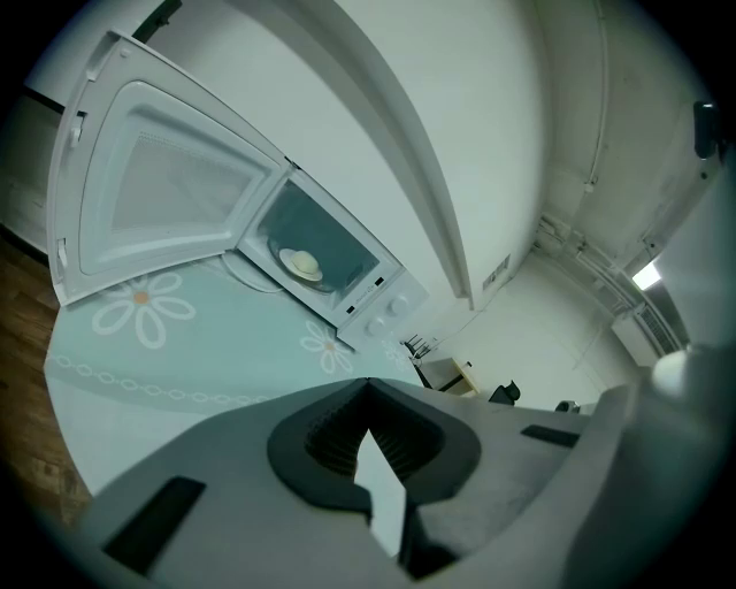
Question: Tell me if the spot at pixel (307, 191) is beyond 5.8 inches from the camera.
Answer: yes

Question: depth from camera for the spot at pixel (393, 276)
Use inches. A rough figure will do. Write numbers in words.
Answer: sixteen inches

Question: How much distance separates the camera from the spot at pixel (424, 234) (inches)? A rough figure will do. Write numbers in words.
Answer: forty-six inches

